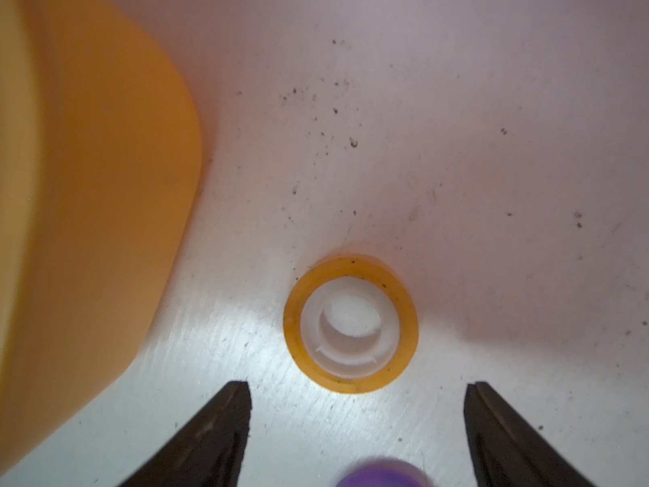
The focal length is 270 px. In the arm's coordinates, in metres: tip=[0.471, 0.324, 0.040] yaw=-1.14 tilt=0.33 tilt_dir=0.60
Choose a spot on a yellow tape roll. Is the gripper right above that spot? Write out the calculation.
Yellow tape roll: at (366, 268)
Going straight down, the gripper lands at: (370, 365)
Gap right in the picture: about -0.002 m
Gap up in the picture: about 0.039 m
Picture right, in the arm's axes = (cos(yaw), sin(yaw)) = (cos(-1.14), sin(-1.14)) = (0.418, -0.909)
Picture up, in the arm's axes = (-sin(yaw), cos(yaw)) = (0.909, 0.418)
Move = gap right * picture right + gap up * picture up = -0.002 * (0.418, -0.909) + 0.039 * (0.909, 0.418) = (0.035, 0.018) m
New position = tip + move = (0.471, 0.324) + (0.035, 0.018) = (0.506, 0.342) m
Length of the move = sqrt(0.035^2 + 0.018^2) = 0.039 m
Lined up (within 0.02 m)? 0.039 >= 0.02, so no
